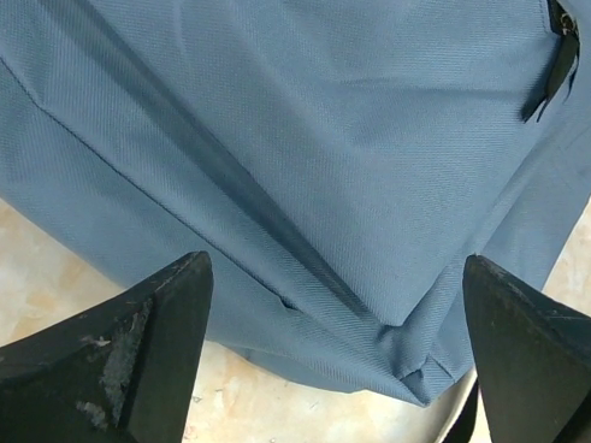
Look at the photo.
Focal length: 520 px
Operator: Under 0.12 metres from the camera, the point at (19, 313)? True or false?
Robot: false
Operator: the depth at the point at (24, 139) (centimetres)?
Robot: 18.7
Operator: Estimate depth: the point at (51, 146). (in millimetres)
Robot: 190
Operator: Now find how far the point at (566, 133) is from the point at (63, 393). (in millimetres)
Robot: 300
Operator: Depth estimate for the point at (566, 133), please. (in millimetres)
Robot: 293
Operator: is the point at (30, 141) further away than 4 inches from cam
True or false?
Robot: true
